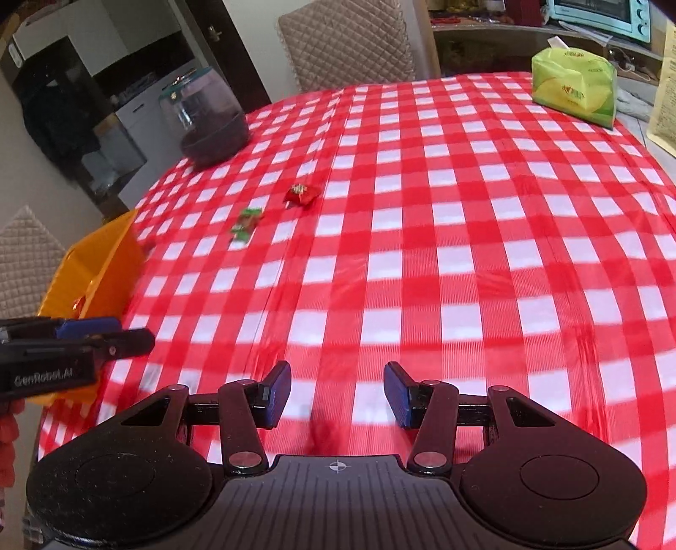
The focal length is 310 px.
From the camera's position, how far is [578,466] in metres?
0.044

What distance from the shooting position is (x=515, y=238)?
22.8 centimetres

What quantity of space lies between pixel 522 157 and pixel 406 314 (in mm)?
233

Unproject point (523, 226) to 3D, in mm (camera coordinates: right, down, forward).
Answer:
(158, -57, 232)

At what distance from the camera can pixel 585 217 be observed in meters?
0.215

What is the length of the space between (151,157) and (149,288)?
228.4cm

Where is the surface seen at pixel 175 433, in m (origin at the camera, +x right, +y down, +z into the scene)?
(-0.038, 0.033, 0.062)

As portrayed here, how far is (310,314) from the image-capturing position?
0.807 feet

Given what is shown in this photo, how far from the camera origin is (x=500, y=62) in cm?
87.0

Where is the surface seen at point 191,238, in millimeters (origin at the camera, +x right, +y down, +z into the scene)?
(-191, -71, 376)

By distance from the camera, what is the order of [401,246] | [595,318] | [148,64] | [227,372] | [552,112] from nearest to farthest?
1. [595,318]
2. [227,372]
3. [401,246]
4. [552,112]
5. [148,64]

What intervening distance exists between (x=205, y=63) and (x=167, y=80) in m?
0.578

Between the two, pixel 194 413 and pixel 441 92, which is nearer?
pixel 194 413

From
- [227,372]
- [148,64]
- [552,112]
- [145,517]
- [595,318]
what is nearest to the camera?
[145,517]

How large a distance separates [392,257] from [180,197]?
39.0 centimetres

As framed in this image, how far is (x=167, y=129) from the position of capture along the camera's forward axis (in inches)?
81.54

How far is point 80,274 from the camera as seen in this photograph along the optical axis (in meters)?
0.406

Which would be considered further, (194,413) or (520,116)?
(520,116)

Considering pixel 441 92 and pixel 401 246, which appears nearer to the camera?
pixel 401 246

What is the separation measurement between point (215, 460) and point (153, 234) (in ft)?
1.213

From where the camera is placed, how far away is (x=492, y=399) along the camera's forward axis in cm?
8.0

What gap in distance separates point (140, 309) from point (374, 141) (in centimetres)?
36.1

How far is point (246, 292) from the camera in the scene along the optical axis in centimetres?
28.2
